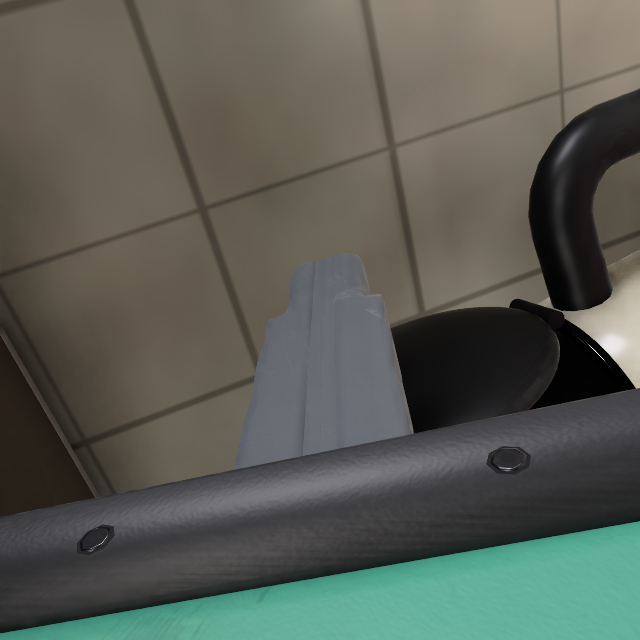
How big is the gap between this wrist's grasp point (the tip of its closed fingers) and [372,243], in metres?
0.166

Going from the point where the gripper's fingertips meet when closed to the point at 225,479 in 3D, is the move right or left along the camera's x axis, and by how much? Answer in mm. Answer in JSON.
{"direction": "left", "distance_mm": 17}

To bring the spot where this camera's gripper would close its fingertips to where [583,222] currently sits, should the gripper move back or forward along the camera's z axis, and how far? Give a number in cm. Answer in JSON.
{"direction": "forward", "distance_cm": 4.0}

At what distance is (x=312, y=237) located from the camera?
33.3 centimetres

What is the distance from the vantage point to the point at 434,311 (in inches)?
14.86

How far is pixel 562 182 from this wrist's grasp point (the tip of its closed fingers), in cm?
10.4

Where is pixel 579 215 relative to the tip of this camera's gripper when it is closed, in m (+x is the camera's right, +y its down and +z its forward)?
(0.094, -0.031, 0.039)

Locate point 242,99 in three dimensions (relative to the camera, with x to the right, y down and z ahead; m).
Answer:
(-0.038, -0.109, 0.293)

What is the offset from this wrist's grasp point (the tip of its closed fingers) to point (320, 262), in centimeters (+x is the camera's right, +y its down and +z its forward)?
(-0.4, -0.9, -0.8)

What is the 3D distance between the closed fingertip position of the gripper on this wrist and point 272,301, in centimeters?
15.9

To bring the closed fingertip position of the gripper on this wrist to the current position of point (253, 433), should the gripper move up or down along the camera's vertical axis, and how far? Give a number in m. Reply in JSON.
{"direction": "down", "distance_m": 0.028}

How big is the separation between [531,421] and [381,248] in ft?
0.927

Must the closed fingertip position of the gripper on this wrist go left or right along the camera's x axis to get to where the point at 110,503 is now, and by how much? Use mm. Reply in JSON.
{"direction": "left", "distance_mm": 32}

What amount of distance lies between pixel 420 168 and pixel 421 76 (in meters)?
0.048

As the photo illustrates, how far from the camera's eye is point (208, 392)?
35.3 cm

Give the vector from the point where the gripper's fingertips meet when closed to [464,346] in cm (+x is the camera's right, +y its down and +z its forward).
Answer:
(5.0, 1.8, 3.7)

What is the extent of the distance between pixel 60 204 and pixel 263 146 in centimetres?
10.4

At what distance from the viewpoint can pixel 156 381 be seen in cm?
34.1

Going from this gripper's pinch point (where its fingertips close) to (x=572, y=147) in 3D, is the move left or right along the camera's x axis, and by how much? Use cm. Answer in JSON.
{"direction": "right", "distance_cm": 9.0}

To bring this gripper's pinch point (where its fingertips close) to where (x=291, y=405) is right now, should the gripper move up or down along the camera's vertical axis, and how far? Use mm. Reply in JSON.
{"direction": "down", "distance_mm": 24}
